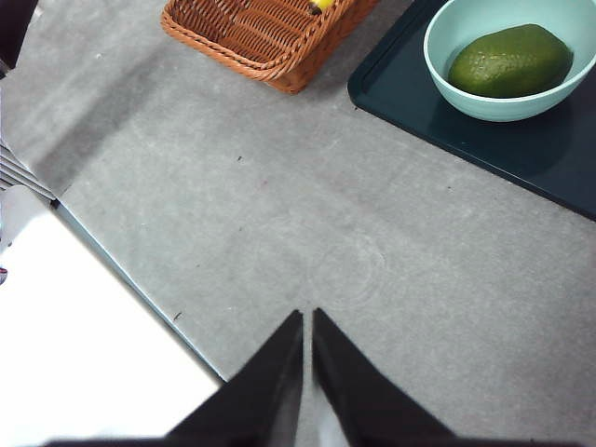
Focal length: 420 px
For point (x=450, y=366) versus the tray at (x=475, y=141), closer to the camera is point (x=450, y=366).
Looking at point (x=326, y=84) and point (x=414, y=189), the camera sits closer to point (x=414, y=189).
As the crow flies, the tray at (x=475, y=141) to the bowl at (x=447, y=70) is 62mm.
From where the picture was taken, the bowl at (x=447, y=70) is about 343mm away.
